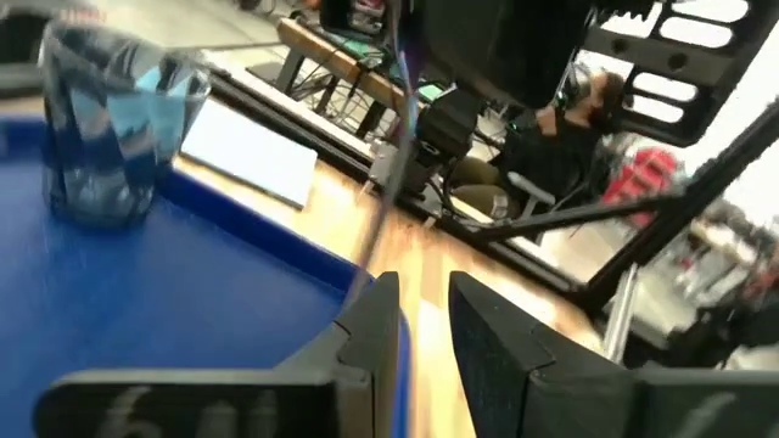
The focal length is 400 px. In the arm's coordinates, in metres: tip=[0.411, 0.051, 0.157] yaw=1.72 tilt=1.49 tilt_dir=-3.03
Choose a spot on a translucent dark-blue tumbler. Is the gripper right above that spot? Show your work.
Translucent dark-blue tumbler: pixel (108, 134)
Going straight down, the gripper lands: below the picture
Offset right in the picture ≈ -0.167 m
Offset up in the picture ≈ 0.147 m
Picture right, in the arm's axes = (cos(yaw), sin(yaw)) = (cos(1.72), sin(1.72)) = (-0.149, 0.989)
Picture up, in the arm's axes = (-sin(yaw), cos(yaw)) = (-0.989, -0.149)
Move = offset right × picture right + offset up × picture up = -0.167 × (-0.149, 0.989) + 0.147 × (-0.989, -0.149) = (-0.120, -0.187) m
New position = tip + move = (0.411, 0.051) + (-0.120, -0.187) = (0.291, -0.136) m
Distance to move = √((-0.120)² + (-0.187)²) = 0.222 m
Lined up (within 0.02 m)? 0.222 ≥ 0.02, so no
